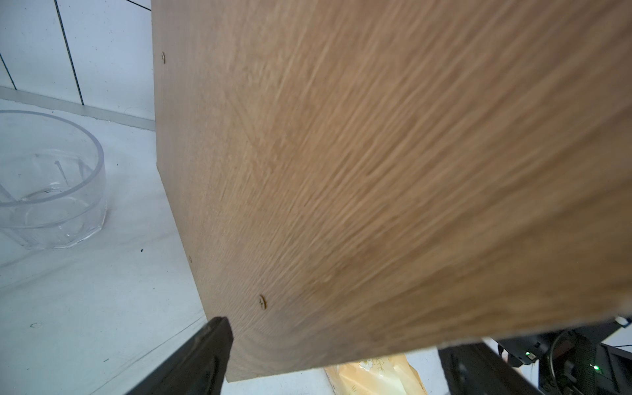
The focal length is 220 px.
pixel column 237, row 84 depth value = 10 centimetres.
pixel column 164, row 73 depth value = 18 centimetres.
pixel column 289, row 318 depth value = 10 centimetres.
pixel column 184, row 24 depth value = 13 centimetres.
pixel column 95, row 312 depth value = 20 centimetres.
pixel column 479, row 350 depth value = 7 centimetres.
